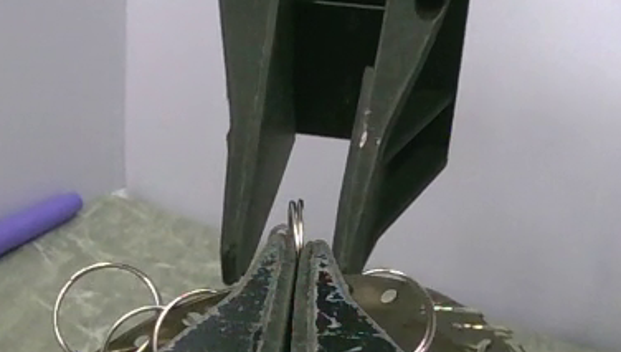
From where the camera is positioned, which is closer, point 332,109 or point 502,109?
point 332,109

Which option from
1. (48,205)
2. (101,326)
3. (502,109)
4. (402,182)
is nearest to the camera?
(402,182)

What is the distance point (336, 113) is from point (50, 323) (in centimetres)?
56.0

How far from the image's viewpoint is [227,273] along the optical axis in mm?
186

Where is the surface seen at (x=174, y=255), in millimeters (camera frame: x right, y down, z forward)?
(-161, 94, 853)

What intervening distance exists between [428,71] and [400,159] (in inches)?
1.12

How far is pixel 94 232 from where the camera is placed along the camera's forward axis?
0.882 m

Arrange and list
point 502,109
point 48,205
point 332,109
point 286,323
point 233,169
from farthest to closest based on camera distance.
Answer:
point 48,205, point 502,109, point 332,109, point 233,169, point 286,323

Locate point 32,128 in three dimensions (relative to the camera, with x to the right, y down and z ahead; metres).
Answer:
(-0.320, -0.055, 0.828)

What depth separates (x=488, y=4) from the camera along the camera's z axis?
0.732 meters

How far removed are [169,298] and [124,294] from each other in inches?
1.85

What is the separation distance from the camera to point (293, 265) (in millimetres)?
127

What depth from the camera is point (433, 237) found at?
84.3cm

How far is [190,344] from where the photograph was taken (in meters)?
0.089

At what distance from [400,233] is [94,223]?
38.0cm

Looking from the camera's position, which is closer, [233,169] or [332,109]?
[233,169]

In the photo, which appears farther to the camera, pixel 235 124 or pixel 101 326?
pixel 101 326

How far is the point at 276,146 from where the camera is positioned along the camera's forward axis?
0.212m

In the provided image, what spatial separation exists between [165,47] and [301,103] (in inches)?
27.98

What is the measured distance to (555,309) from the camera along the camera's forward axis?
81.0 cm

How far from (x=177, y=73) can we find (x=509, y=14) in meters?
0.426

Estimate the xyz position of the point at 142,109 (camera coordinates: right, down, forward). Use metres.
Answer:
(-0.224, -0.089, 0.964)

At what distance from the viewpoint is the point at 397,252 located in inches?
34.24
